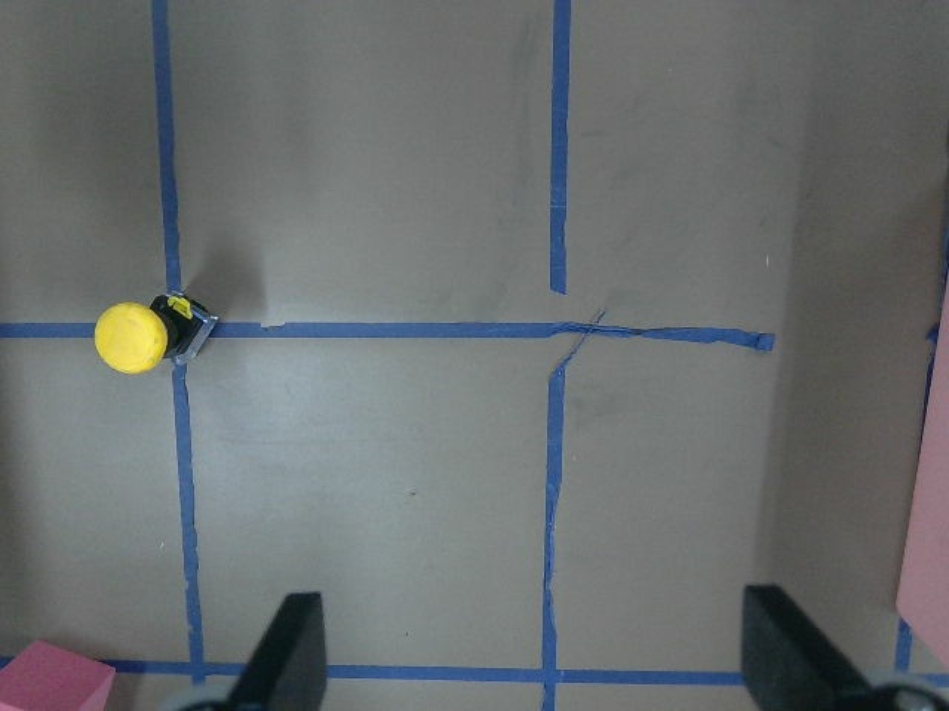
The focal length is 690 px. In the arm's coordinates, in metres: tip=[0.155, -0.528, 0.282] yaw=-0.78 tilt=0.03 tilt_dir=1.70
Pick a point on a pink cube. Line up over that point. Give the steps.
Pink cube: at (48, 680)
Where the gripper would land: (511, 411)
Error right in the picture: about -0.304 m
Error up in the picture: about -0.166 m
Picture right, in the arm's axes = (cos(yaw), sin(yaw)) = (cos(-0.78), sin(-0.78)) = (0.711, -0.703)
Picture up, in the arm's axes = (-sin(yaw), cos(yaw)) = (0.703, 0.711)
Move = error right * picture right + error up * picture up = -0.304 * (0.711, -0.703) + (-0.166) * (0.703, 0.711) = (-0.333, 0.096) m
Target = tip + move = (0.155, -0.528) + (-0.333, 0.096) = (-0.178, -0.432) m
Distance to move = sqrt((-0.333)^2 + 0.096^2) = 0.347 m
Already lined up (within 0.02 m)? 0.347 >= 0.02, so no
